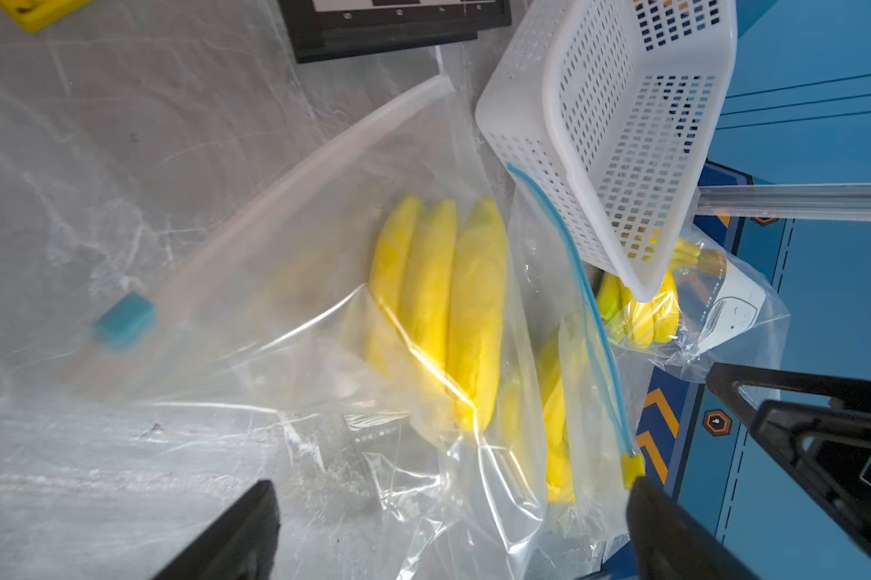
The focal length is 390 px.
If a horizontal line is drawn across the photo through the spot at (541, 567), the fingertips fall above it.
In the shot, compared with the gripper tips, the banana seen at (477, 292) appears higher.
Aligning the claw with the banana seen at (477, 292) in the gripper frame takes 1.3 cm right and 3.0 cm down.
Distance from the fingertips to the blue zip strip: 27.8 cm.
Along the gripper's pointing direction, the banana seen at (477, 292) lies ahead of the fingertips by 15.4 cm.
